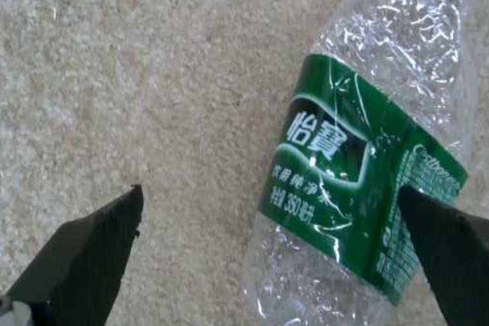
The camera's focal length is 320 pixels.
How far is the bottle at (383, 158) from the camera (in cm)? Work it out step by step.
True size ≈ 7.5 cm
Edge pixels: (284, 126), (463, 184)
Apparent size = √((463 − 284)² + (184 − 126)²) = 188 px
Distance = focal length × true size / apparent size = 320 × 7.5 / 188 = 12.8 cm
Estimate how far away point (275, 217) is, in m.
0.126
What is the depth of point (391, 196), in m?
0.119
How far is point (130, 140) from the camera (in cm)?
17.5
